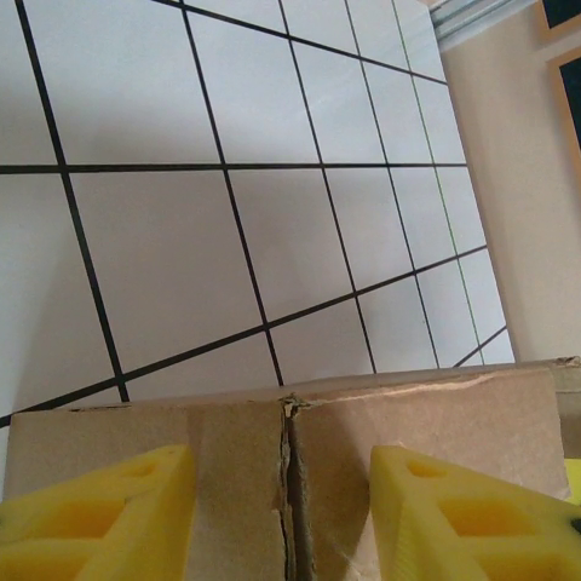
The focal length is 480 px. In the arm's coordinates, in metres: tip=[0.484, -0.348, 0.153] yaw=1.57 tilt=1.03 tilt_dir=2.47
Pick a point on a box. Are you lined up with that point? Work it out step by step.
Box: pixel (282, 454)
Spot straight below the gripper: (278, 467)
Error right in the picture: about -0.010 m
Error up in the picture: about 0.003 m
Picture right, in the arm's axes = (cos(yaw), sin(yaw)) = (cos(1.57), sin(1.57)) = (0.001, 1.000)
Picture up, in the arm's axes = (-sin(yaw), cos(yaw)) = (-1.000, 0.001)
Move = error right * picture right + error up * picture up = -0.010 * (0.001, 1.000) + 0.003 * (-1.000, 0.001) = (-0.003, -0.010) m
New position = tip + move = (0.484, -0.348) + (-0.003, -0.010) = (0.481, -0.358) m
Distance to move = sqrt((-0.003)^2 + (-0.010)^2) = 0.010 m
Lined up (within 0.02 m)? 0.010 < 0.02, so yes
